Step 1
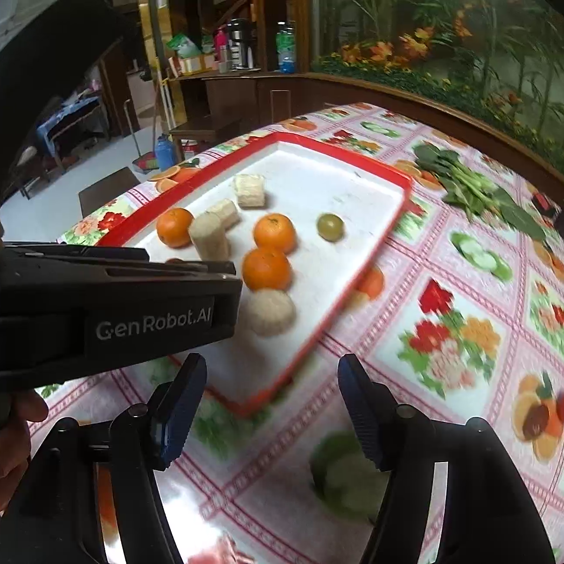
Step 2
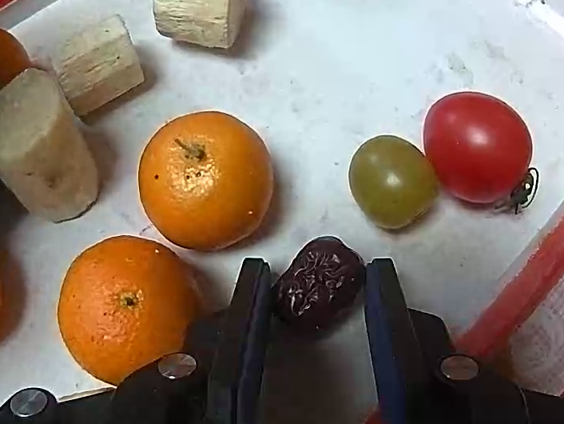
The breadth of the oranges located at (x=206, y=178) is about 34mm.
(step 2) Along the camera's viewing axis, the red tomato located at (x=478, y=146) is 125mm out.
